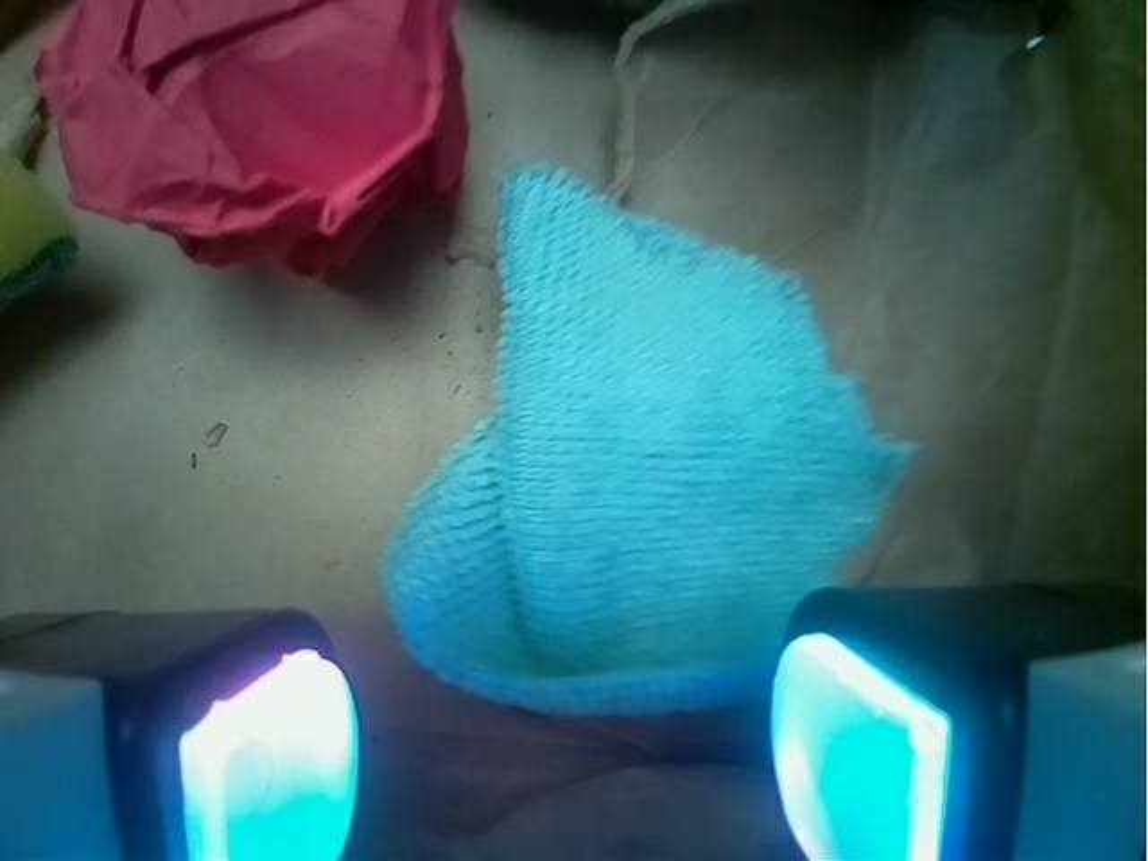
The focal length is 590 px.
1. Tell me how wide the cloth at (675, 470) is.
5.8 centimeters
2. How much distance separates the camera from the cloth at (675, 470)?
7.9 centimeters
